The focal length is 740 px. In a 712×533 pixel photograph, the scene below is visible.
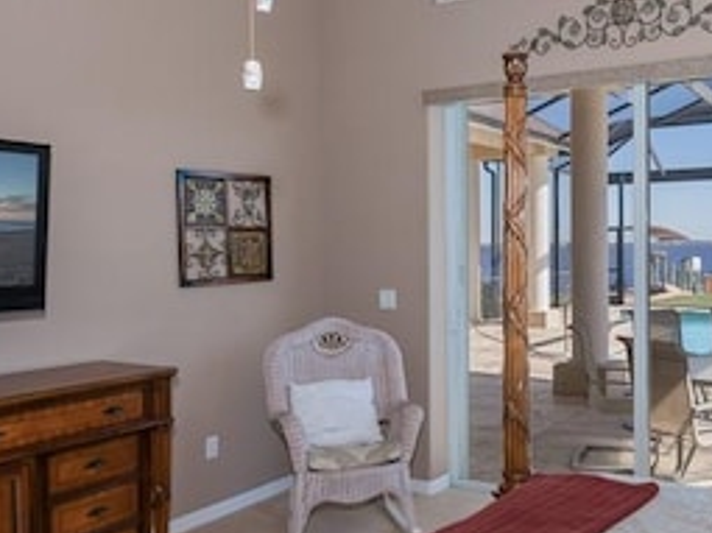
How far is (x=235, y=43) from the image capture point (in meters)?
4.15

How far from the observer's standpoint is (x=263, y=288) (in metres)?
4.37

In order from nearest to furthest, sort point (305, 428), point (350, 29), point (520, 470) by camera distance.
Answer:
point (520, 470) < point (305, 428) < point (350, 29)

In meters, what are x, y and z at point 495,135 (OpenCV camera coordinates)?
(0.93, -0.86, 4.70)

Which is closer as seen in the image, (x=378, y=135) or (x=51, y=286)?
(x=51, y=286)

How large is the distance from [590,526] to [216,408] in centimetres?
269

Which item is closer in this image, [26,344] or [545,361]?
[26,344]

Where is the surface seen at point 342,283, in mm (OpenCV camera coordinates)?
(-45, 94, 4626)

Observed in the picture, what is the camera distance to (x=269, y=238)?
437 centimetres

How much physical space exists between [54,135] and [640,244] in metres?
2.76

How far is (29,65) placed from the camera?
3400mm

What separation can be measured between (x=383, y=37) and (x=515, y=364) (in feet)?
7.48

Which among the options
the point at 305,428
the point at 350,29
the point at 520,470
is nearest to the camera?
the point at 520,470

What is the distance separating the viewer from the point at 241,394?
425 cm

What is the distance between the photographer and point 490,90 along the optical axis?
3.92m

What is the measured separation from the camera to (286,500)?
4.35 metres

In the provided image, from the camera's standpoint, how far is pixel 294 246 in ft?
14.9

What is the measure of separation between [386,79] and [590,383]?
2.12 m

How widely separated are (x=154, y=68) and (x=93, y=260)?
3.22 feet

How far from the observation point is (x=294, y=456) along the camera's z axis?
138 inches

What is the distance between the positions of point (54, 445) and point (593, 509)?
6.56 feet

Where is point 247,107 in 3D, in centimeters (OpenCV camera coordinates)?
(-56, -89, 423)
